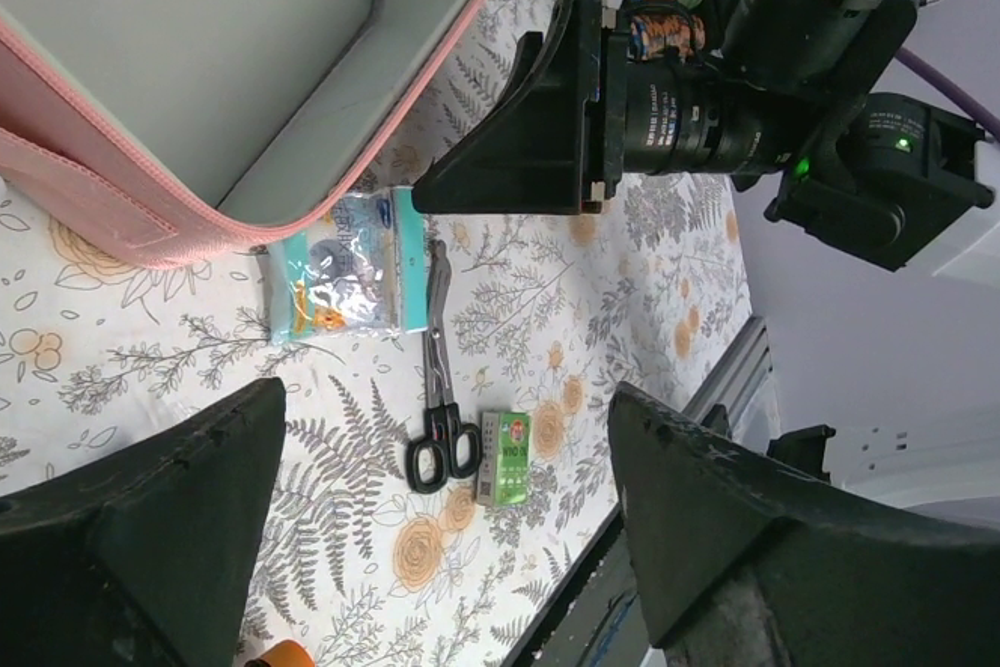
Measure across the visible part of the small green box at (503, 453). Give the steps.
Real size ~ 5.7 cm
Edge pixels: (501, 504), (506, 413)
Apparent size = sqrt((506 - 501)**2 + (504 - 413)**2) = 91 px
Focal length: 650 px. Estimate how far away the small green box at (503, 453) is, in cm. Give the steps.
Depth = focal length * real size / apparent size = 650 * 5.7 / 91 = 40.7 cm
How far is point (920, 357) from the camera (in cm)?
78.5
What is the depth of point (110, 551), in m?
0.074
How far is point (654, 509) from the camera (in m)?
0.112
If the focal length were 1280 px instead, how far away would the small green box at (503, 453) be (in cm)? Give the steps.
Depth = focal length * real size / apparent size = 1280 * 5.7 / 91 = 80.2 cm
